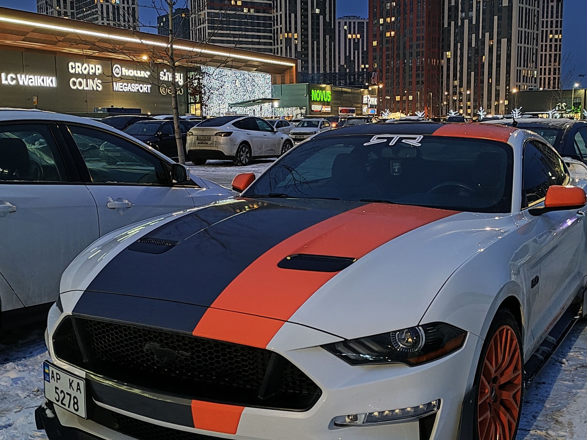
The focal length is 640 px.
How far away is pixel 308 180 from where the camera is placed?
3.88m

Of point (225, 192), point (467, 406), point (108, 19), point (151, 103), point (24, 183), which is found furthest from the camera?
point (151, 103)

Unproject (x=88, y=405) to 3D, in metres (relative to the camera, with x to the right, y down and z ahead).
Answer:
(-0.77, 0.70, 2.42)

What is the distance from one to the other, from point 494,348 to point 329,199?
130 centimetres

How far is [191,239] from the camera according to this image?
9.52 feet

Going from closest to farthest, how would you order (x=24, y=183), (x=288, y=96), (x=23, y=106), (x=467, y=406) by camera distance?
(x=467, y=406), (x=24, y=183), (x=23, y=106), (x=288, y=96)

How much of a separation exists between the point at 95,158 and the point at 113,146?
0.23m

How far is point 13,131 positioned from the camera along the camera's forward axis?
425cm

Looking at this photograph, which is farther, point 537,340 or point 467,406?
point 537,340

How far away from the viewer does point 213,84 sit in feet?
175

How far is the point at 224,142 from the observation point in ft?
62.0

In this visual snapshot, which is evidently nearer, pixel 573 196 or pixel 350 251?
pixel 350 251

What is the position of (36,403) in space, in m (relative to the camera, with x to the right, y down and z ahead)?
(-1.41, 1.00, 3.52)

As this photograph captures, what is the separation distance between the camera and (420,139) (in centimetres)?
386

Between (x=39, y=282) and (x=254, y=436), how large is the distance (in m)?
2.59

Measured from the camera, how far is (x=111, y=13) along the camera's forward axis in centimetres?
2489

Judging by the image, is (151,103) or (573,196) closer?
(573,196)

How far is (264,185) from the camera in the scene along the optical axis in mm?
4021

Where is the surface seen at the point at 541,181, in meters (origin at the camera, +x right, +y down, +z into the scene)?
(1.52, -0.24, 3.95)

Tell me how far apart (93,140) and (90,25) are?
36.9 metres

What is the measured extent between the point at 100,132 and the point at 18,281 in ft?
4.31

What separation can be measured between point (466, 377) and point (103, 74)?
44.6m

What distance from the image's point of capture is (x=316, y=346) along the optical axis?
6.95 ft
